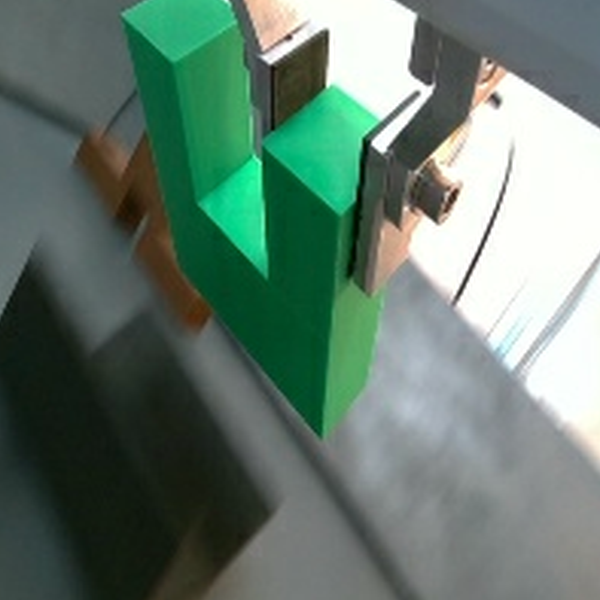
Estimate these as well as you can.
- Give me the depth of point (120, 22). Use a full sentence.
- Point (120, 22) is at a depth of 21.3 inches.
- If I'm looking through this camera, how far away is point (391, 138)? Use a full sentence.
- In this image, the depth of point (391, 138) is roughly 4.4 inches.
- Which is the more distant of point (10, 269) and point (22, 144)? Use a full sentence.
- Looking at point (10, 269) and point (22, 144), the one further back is point (22, 144).
